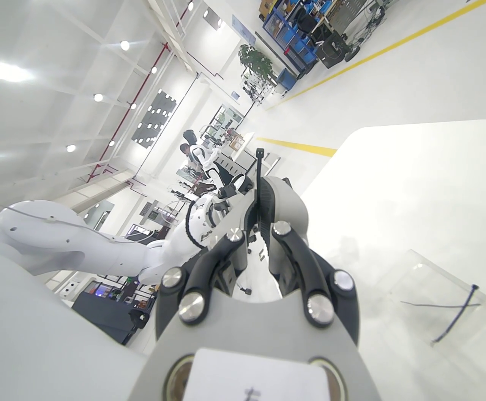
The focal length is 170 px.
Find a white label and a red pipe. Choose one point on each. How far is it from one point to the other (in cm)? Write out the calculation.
White label: pixel (220, 375), depth ≈ 4.4 cm
Red pipe: pixel (166, 46), depth ≈ 585.6 cm
Gap across the image ≈ 585.1 cm
Depth gap = 585.6 − 4.4 = 581.2 cm
Total distance = √(gap across the image² + depth gap²) = √(585.1² + 581.2²) = 824.7 cm
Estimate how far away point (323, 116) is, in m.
2.477
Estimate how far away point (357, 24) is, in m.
3.225
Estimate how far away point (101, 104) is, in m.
5.028
